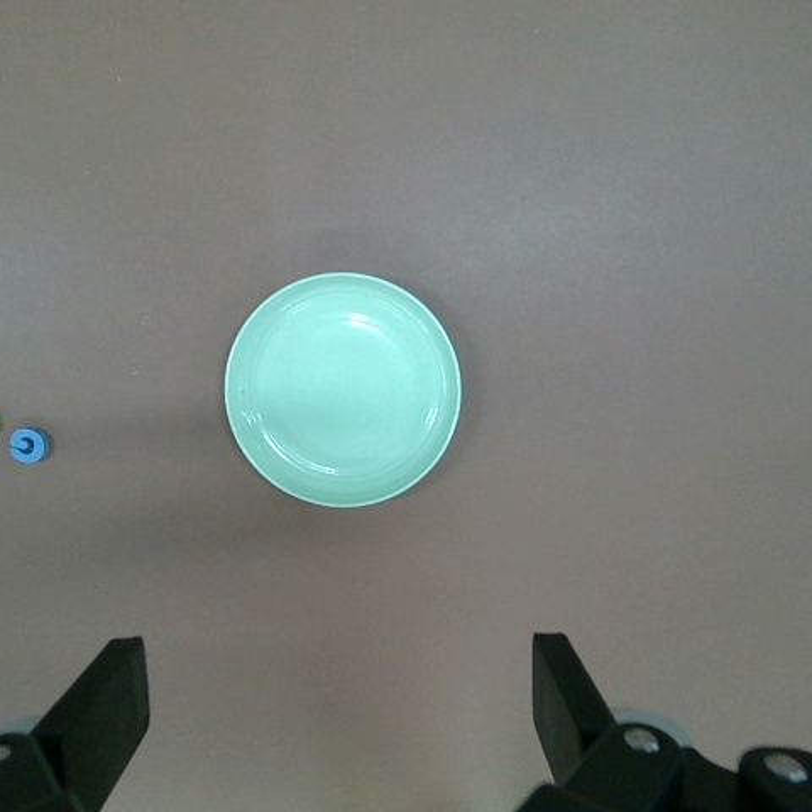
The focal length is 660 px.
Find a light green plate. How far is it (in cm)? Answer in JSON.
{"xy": [342, 381], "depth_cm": 56.8}
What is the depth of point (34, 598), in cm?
61.0
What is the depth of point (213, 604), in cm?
60.7
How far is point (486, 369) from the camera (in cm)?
56.8
